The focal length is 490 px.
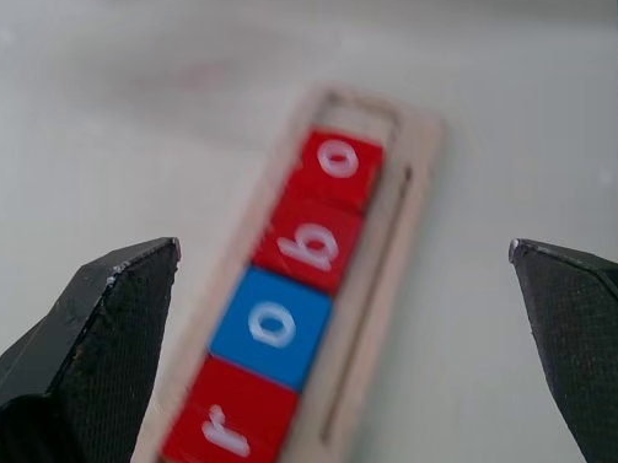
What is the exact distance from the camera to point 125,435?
0.075 meters

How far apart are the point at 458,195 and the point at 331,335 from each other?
7.7cm

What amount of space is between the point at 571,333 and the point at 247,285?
10.1 centimetres

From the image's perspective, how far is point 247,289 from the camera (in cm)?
15.7

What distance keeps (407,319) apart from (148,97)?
0.140 meters

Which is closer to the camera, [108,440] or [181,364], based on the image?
[108,440]

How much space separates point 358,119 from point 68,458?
16.7cm

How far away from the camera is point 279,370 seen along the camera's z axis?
0.477 feet

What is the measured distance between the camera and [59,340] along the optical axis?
6.2 cm

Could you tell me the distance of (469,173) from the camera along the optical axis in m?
0.193

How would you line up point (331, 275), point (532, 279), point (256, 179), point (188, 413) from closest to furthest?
point (532, 279), point (188, 413), point (331, 275), point (256, 179)

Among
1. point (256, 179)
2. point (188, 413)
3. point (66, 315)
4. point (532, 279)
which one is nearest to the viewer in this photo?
point (66, 315)

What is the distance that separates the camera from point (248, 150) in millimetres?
195

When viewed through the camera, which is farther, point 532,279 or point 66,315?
point 532,279

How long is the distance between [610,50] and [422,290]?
0.166 meters

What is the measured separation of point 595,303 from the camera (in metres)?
0.074

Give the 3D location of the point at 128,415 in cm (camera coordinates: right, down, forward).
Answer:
(-2.8, 2.9, 7.6)

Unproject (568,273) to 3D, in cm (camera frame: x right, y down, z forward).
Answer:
(4.4, 0.7, 8.2)

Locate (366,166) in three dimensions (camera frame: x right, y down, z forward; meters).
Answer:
(0.022, -0.025, 0.183)

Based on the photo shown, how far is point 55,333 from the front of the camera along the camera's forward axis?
0.208ft

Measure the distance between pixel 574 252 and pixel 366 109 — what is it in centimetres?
13.1

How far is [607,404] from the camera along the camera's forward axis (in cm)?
7.1

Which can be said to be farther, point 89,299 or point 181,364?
point 181,364
